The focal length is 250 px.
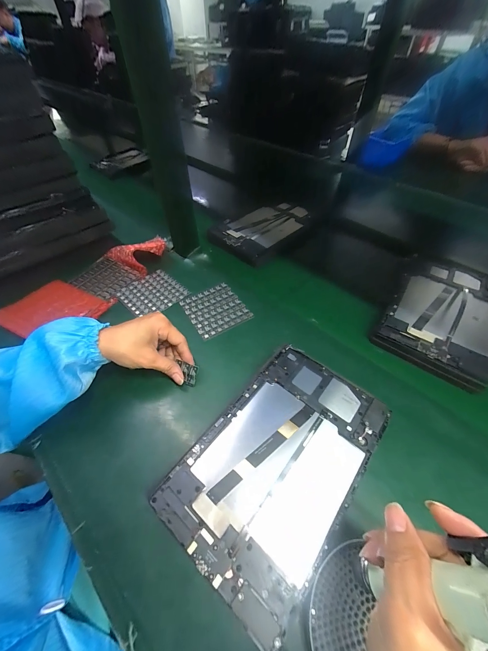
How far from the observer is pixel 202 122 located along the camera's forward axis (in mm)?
1345

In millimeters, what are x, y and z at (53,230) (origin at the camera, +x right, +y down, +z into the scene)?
(-359, -180, 475)

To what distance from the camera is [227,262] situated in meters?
0.522

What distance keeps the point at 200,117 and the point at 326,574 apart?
1.799 meters

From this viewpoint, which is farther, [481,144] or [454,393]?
[481,144]

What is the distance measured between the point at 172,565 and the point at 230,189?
93.6cm

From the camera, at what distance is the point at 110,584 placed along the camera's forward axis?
0.737ft

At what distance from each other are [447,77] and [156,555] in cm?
137.9

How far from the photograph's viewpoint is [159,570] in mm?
229

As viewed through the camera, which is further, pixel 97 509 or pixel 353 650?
pixel 97 509

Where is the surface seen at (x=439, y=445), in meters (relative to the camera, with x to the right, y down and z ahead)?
(0.237, 0.146, 0.305)

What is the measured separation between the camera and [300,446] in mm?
271

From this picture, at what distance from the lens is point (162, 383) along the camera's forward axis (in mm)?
348

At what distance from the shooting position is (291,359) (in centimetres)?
34.1

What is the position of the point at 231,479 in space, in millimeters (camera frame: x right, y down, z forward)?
(-13, 156, 254)

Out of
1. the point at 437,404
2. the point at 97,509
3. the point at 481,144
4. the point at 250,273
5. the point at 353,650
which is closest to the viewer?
the point at 353,650

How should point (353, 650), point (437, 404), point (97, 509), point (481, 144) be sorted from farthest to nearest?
point (481, 144) > point (437, 404) > point (97, 509) > point (353, 650)

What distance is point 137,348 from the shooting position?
0.305 m

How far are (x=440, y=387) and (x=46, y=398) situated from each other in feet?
1.635

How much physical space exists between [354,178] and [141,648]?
43.17 inches

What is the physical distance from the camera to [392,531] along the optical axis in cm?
16.0

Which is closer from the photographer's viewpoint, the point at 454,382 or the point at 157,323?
the point at 157,323

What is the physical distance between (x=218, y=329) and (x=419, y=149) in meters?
0.957
